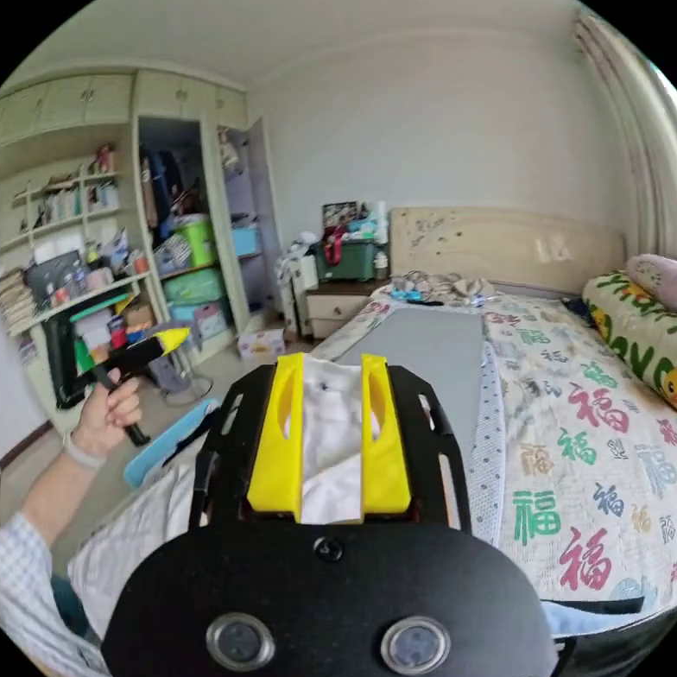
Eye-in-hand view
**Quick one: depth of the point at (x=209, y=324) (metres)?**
2.08 m

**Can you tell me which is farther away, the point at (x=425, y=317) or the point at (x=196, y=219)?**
the point at (x=196, y=219)

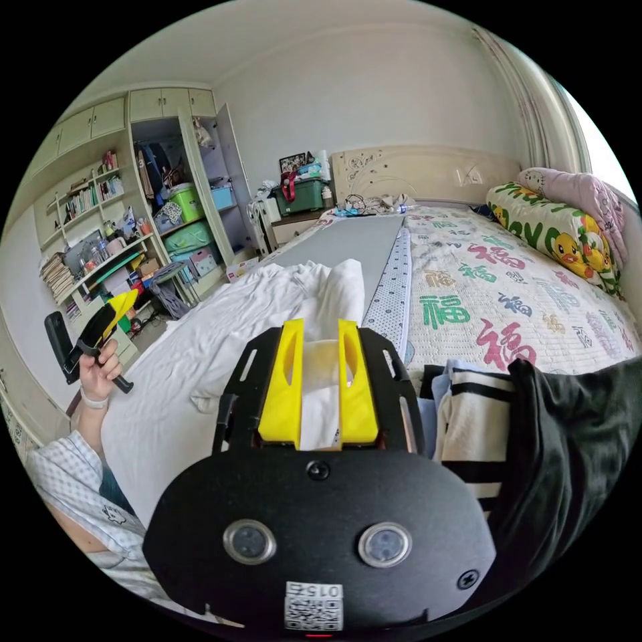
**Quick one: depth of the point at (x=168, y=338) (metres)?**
0.40 m

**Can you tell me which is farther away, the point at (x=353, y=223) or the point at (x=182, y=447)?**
the point at (x=353, y=223)

